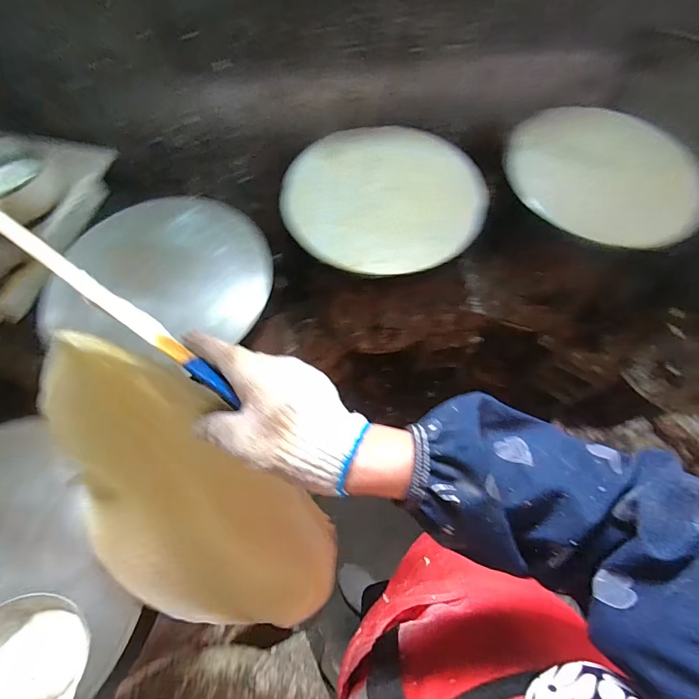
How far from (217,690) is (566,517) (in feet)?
2.52

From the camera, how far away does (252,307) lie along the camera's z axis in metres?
0.67

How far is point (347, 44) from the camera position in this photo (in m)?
0.84

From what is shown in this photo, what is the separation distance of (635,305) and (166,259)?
3.781ft

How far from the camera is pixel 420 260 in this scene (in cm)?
74.7

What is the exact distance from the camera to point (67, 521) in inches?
20.47

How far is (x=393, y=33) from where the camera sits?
0.83m

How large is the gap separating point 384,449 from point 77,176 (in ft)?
3.09

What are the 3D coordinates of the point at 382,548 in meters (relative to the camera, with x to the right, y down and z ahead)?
(0.110, 0.652, 1.250)

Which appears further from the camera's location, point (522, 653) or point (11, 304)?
point (11, 304)

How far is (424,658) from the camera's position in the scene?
37.3cm

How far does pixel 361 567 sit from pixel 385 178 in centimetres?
117.0

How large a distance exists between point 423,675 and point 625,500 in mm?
255

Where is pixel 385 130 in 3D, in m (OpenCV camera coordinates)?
(0.083, -0.502, 0.873)

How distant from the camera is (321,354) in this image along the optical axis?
1.13 meters

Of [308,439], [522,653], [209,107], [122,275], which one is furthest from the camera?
[209,107]

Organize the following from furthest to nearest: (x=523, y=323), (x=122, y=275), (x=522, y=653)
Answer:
(x=523, y=323) → (x=122, y=275) → (x=522, y=653)

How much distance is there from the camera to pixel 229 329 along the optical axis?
65.3 cm

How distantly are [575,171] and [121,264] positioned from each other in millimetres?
954

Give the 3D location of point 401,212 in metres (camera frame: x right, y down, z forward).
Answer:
(0.111, -0.291, 0.810)

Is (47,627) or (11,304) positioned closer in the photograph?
(47,627)

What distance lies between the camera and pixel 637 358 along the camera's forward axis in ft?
3.29
